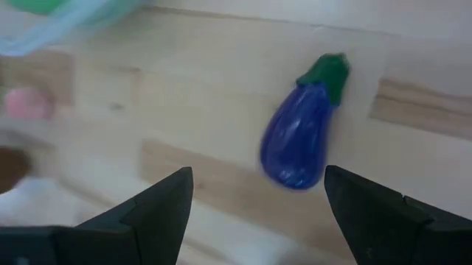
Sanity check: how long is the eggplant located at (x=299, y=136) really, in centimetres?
7.0 cm
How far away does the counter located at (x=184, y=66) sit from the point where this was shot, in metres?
0.165 m
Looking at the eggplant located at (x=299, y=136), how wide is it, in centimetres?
2.7 cm
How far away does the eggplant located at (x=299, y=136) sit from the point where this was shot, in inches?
4.6 in
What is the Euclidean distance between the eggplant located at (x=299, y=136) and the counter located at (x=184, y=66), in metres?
0.095 m
